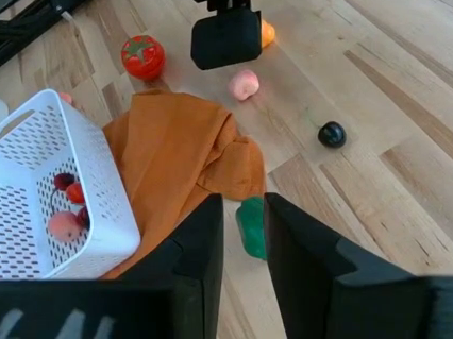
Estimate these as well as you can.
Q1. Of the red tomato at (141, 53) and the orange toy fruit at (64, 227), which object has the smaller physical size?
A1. orange toy fruit

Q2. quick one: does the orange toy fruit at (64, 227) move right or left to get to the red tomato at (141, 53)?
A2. right

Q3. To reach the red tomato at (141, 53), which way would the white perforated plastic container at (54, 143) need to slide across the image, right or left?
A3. right

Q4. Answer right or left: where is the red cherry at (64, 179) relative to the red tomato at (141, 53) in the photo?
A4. left

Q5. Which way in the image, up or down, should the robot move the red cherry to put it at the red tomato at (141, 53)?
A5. up

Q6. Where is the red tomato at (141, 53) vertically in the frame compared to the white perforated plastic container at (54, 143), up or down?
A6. up

